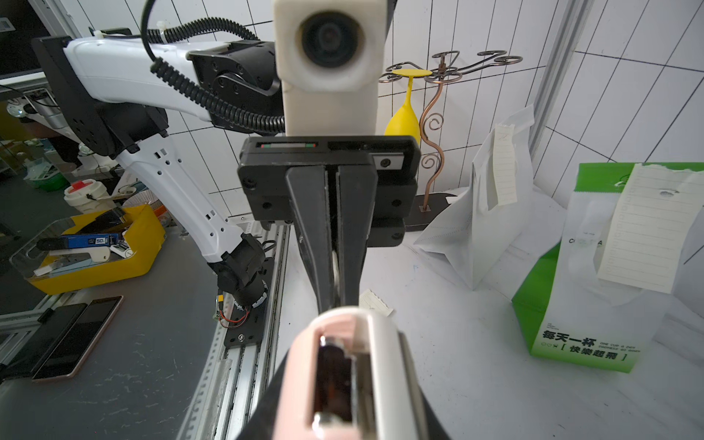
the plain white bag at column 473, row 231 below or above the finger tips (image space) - above
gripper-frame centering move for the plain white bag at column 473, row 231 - 8.6 inches right, 4.4 inches down
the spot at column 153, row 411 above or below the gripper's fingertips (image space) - below
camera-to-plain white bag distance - 16.2 inches
